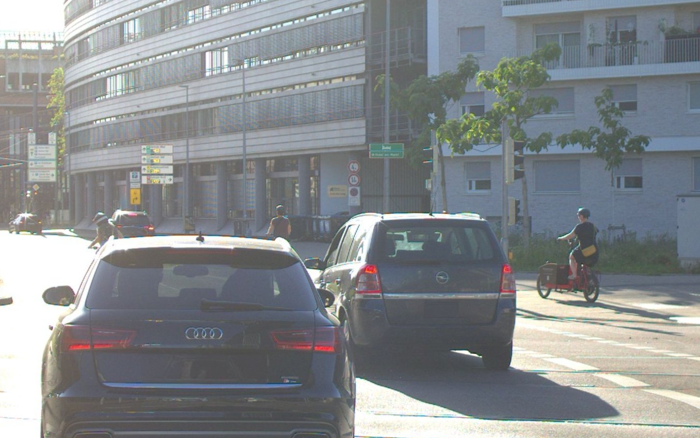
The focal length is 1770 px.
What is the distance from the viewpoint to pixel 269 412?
924 cm

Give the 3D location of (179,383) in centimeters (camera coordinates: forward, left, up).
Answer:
(938, 90, -87)

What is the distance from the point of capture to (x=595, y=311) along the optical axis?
32.8 metres

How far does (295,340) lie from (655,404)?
6.51m

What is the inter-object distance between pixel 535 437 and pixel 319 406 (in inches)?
171

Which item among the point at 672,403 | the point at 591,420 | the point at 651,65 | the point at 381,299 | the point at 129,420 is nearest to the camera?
the point at 129,420

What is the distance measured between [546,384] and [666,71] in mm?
54703

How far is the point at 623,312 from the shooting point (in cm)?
3265

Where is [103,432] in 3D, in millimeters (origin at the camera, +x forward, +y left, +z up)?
(9239, 1293, -1113)

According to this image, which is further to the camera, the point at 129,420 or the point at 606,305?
the point at 606,305

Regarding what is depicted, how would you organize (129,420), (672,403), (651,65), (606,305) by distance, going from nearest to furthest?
1. (129,420)
2. (672,403)
3. (606,305)
4. (651,65)

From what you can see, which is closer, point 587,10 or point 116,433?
point 116,433

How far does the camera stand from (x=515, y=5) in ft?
247

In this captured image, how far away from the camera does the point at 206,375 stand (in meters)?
9.31

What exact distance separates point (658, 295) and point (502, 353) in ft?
64.1

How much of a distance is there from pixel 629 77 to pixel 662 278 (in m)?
30.4

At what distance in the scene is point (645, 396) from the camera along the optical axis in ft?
53.1

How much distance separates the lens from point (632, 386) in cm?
1717

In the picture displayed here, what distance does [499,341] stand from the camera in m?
17.1

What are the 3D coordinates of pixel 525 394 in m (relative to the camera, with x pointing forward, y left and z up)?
(16.29, -1.61, -1.60)

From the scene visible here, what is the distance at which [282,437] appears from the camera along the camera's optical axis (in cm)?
923

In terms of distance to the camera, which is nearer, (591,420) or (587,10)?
(591,420)

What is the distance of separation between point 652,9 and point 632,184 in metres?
7.20
